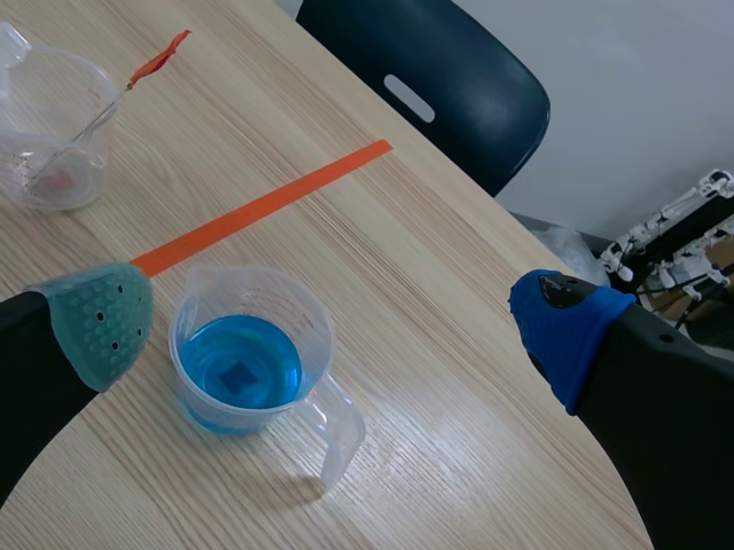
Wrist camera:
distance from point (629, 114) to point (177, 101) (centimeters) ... 131.9
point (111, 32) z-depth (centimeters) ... 46.4
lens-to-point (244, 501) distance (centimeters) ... 28.6
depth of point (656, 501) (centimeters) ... 7.6
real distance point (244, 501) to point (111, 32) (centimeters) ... 47.7
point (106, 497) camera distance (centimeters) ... 26.0
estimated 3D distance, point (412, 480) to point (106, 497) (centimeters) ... 20.2
